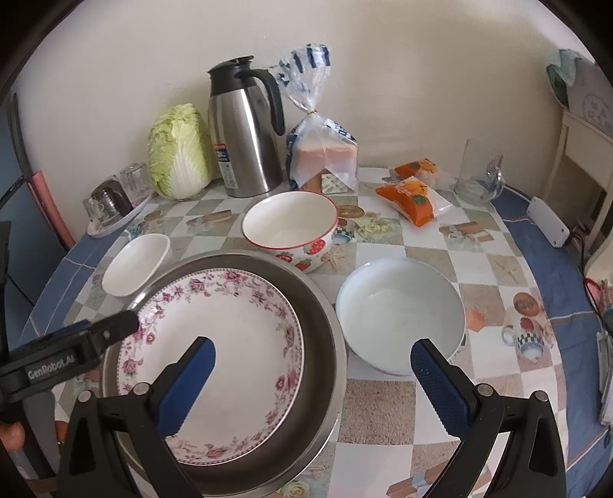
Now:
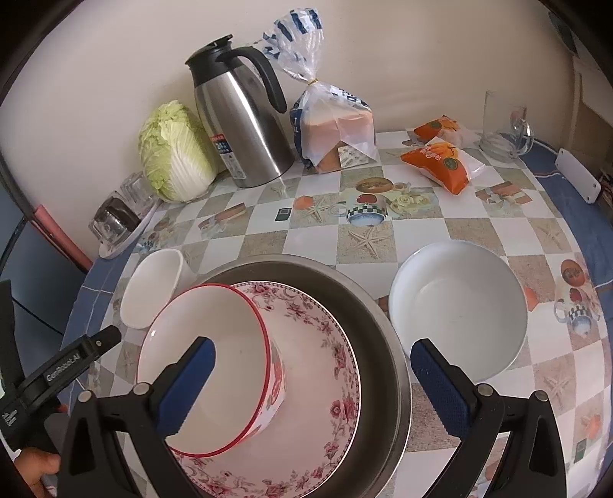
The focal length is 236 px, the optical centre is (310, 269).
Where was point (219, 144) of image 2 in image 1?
[219, 153]
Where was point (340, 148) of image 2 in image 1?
[323, 175]
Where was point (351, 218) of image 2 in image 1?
hidden
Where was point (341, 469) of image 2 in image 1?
[279, 433]
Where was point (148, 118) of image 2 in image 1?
[163, 114]
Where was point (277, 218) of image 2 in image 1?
hidden
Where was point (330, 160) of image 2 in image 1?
[313, 184]
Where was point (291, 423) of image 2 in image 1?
[240, 394]
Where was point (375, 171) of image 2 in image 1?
[351, 200]
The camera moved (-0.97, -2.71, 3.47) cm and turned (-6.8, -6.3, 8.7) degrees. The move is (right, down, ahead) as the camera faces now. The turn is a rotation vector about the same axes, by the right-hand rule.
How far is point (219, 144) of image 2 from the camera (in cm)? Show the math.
In image 1: (219, 153)
Lens distortion: too large to triangulate
Depth ≈ 33.3 cm
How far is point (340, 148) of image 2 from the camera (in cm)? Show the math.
In image 1: (323, 175)
Lens distortion: too large to triangulate
Depth ≈ 31.1 cm
